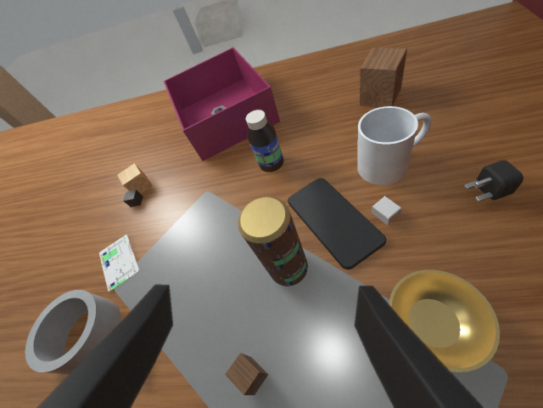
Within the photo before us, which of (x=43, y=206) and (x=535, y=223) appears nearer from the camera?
(x=535, y=223)

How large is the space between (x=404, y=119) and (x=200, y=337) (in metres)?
0.399

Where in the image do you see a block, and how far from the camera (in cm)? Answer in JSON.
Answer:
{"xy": [246, 375], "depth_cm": 27.6}

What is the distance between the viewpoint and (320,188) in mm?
424

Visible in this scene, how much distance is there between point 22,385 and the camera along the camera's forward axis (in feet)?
1.215

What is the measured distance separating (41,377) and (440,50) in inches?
34.57

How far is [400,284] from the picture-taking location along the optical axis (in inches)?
11.51

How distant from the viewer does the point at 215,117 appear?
487mm

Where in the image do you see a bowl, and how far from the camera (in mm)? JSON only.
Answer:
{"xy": [448, 318], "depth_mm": 289}

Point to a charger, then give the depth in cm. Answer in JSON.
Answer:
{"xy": [496, 181], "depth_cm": 33.3}

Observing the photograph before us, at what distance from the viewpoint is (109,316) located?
37.1 centimetres

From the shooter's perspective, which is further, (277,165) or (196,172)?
(196,172)

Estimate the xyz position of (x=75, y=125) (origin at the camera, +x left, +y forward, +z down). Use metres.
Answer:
(0.548, 0.761, -0.220)

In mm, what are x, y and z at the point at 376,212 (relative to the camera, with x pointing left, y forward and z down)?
(-144, 373, 11)

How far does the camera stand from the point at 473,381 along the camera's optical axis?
260mm

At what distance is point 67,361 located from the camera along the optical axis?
32.3cm

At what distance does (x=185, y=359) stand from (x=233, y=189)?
0.868 feet

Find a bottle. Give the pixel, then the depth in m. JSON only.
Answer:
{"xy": [264, 142], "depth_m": 0.424}

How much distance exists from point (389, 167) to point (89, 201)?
0.567 meters

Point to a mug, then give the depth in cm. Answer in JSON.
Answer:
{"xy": [389, 155], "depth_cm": 35.9}

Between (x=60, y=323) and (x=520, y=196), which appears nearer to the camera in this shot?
(x=520, y=196)

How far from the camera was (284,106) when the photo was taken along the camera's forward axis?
577 millimetres

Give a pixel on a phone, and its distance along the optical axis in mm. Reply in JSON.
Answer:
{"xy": [337, 223], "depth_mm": 382}
